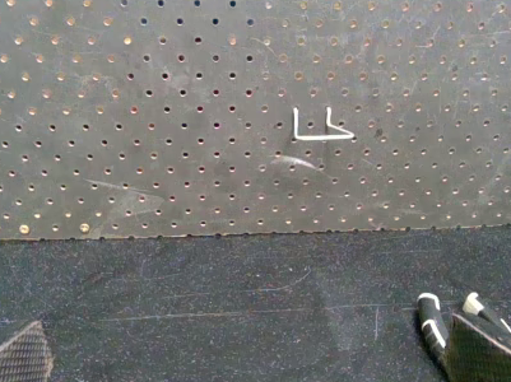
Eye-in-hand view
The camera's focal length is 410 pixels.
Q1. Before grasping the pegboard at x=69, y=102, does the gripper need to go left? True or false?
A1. true

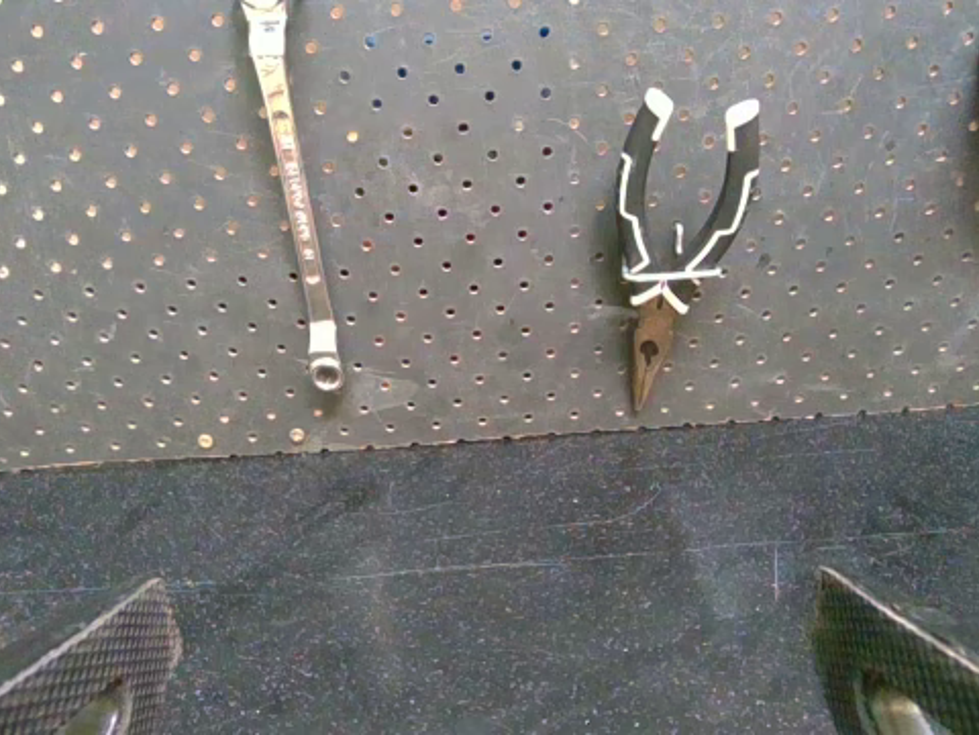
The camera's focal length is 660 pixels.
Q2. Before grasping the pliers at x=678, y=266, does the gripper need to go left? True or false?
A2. false

